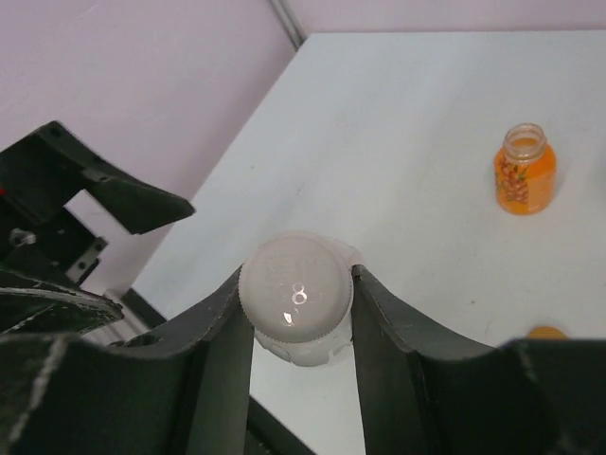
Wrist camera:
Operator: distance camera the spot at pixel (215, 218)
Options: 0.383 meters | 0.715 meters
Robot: 0.715 meters
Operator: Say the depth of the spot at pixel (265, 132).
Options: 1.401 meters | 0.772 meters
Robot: 0.772 meters
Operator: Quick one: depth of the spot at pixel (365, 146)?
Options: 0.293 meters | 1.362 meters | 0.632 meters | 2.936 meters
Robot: 0.632 meters
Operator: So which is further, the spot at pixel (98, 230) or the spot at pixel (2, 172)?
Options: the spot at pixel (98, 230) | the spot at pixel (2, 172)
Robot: the spot at pixel (98, 230)
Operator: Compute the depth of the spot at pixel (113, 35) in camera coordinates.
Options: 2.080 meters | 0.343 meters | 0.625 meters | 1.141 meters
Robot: 0.625 meters
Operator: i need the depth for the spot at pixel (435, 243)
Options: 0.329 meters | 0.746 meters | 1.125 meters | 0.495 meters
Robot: 0.495 meters
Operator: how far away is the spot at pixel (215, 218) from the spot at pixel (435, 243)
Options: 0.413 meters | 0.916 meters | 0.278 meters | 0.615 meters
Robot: 0.413 meters
